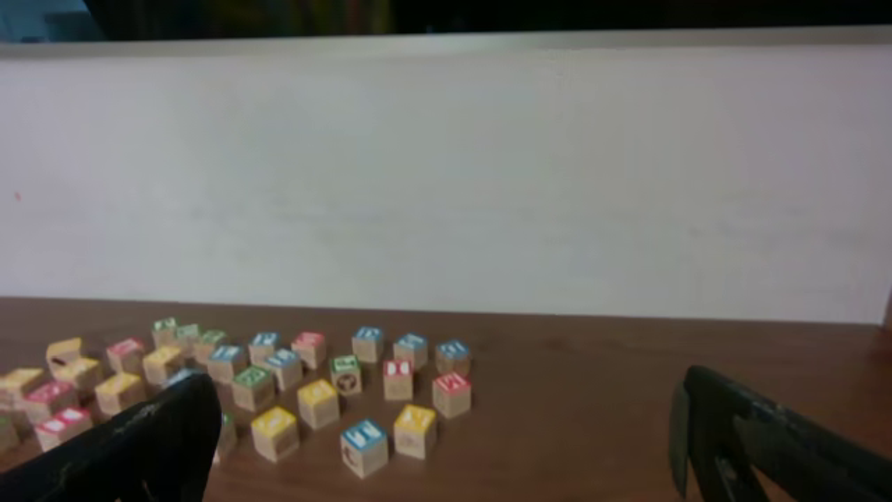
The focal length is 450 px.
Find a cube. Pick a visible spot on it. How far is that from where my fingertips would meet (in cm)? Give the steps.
Where the fingertips would meet: pixel (440, 414), depth ≈ 9.5 cm
Cube: pixel (364, 452), depth ≈ 37.6 cm
Ahead = object depth - fingertip depth = 37.6 - 9.5 = 28.1 cm
Right of the fingertips ≈ -6.4 cm
Down from the fingertips ≈ 13.5 cm
Distance = sqrt(ahead^2 + right^2 + down^2) = sqrt(28.1^2 + (-6.4)^2 + 13.5^2) = 31.8 cm
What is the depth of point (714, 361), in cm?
53.6
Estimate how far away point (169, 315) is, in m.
0.665
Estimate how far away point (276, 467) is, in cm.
39.5
